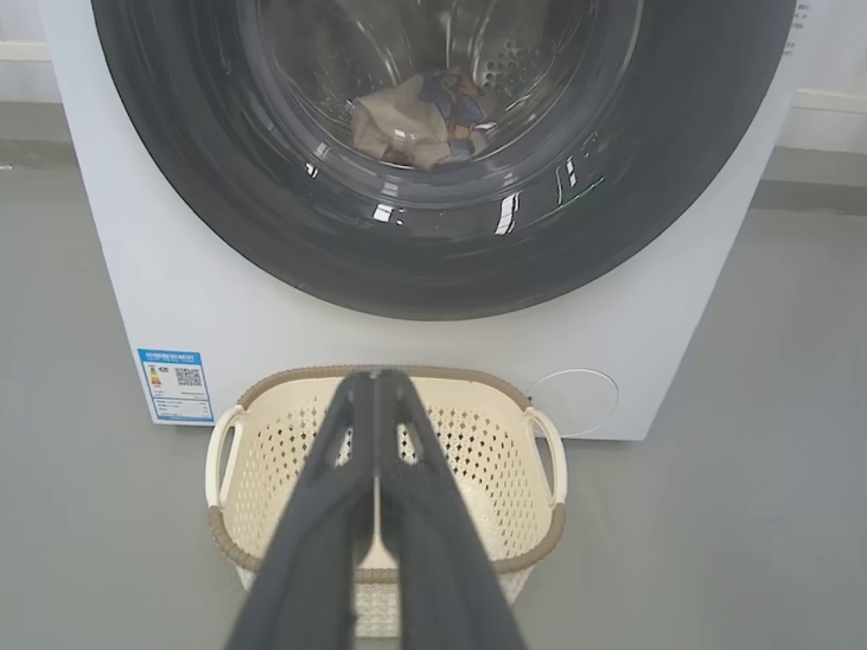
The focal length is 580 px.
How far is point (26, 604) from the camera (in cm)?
48.5
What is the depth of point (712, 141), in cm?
40.6
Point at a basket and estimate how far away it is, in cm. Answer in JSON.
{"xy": [484, 419], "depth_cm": 57.4}
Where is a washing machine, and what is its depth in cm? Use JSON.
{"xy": [426, 78], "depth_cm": 52.8}
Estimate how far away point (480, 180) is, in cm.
49.6
